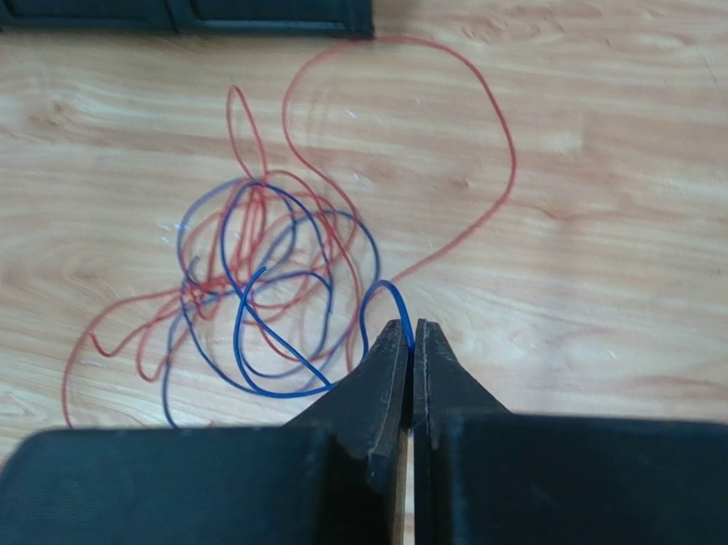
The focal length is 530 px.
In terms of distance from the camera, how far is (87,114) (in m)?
0.365

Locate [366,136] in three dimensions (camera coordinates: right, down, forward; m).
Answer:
(0.002, -0.084, 0.324)

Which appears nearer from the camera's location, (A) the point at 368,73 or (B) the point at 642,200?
(B) the point at 642,200

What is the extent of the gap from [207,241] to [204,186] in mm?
36

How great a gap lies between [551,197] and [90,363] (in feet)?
0.986

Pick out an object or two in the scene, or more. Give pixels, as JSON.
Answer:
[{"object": "blue cable", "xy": [263, 339]}, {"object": "red cable", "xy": [497, 107]}]

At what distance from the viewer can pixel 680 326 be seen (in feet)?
0.899

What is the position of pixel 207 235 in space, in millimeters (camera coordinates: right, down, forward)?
(-96, -23, 337)

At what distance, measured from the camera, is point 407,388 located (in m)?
0.098

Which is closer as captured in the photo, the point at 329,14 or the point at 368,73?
the point at 329,14

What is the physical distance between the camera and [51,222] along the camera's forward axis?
0.360 meters

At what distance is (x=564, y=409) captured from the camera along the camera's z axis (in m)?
0.281

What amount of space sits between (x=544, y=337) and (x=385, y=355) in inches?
7.86

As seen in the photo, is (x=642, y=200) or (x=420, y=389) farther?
(x=642, y=200)

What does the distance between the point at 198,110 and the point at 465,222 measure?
7.40 inches

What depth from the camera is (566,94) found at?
0.303m

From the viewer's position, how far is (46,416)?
1.129 feet

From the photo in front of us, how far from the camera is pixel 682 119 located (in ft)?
0.942
